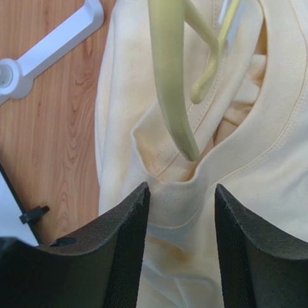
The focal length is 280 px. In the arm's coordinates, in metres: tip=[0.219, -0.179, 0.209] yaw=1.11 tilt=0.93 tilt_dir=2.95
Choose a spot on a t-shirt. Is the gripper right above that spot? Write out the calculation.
T-shirt: at (303, 128)
Going straight down, the gripper lands at: (182, 190)
Gap right in the image ≈ 0.064 m
Gap up in the image ≈ 0.036 m
Image right, in the arm's axes = (cos(yaw), sin(yaw)) = (cos(1.11), sin(1.11)) = (0.445, 0.896)
Image up, in the arm's axes = (-sin(yaw), cos(yaw)) = (-0.896, 0.445)
Move = gap right × image right + gap up × image up = 0.064 × (0.445, 0.896) + 0.036 × (-0.896, 0.445) = (-0.004, 0.073) m
New position = tip + move = (0.219, -0.179) + (-0.004, 0.073) = (0.215, -0.106) m
Length of the move = √((-0.004)² + 0.073²) = 0.073 m
Lined up (within 0.02 m)? 0.073 ≥ 0.02, so no
